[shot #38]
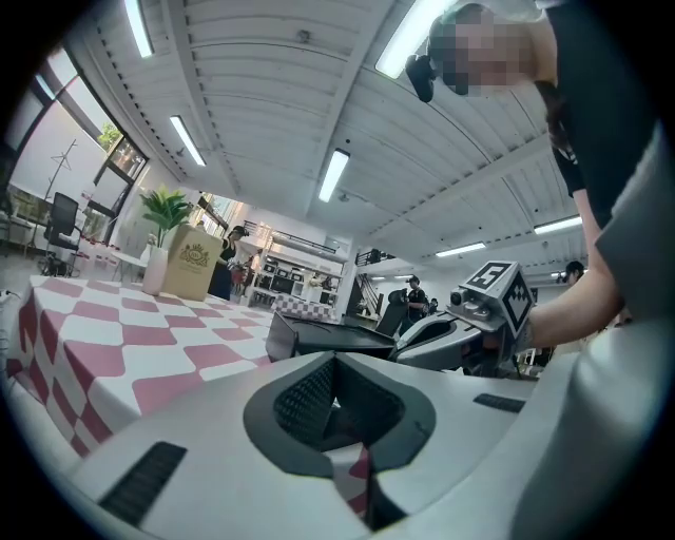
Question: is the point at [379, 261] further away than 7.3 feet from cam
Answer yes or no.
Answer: Yes.

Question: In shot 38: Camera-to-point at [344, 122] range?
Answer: ~5.1 feet.

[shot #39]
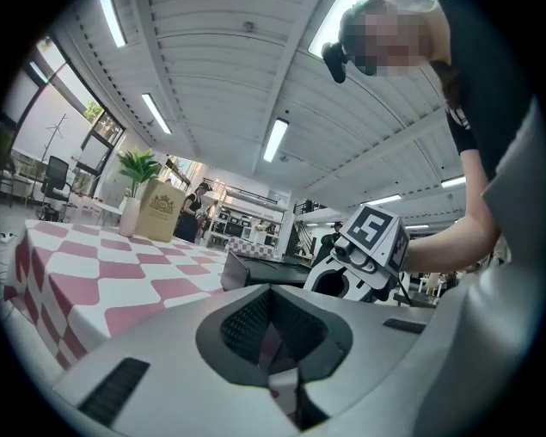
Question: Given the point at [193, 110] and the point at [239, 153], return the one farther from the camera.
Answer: The point at [239, 153].

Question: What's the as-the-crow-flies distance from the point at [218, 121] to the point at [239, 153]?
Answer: ~3.6 feet.

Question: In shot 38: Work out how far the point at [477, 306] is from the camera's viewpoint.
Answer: ~0.5 feet.

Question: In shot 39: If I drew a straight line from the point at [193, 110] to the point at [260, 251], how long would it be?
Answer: ~10.3 feet.

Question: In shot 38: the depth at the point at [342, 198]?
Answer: ~8.7 feet.

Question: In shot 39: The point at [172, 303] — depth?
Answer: ~0.5 feet.

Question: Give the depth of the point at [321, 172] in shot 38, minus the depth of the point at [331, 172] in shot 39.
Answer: -2.1 feet.

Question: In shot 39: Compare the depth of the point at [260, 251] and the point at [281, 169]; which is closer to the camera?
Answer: The point at [260, 251].

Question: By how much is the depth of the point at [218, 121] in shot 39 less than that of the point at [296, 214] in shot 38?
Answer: 6.2 feet.

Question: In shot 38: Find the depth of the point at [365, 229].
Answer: ~13.9 feet.

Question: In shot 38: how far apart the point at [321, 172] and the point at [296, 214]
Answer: ~6.2 feet.

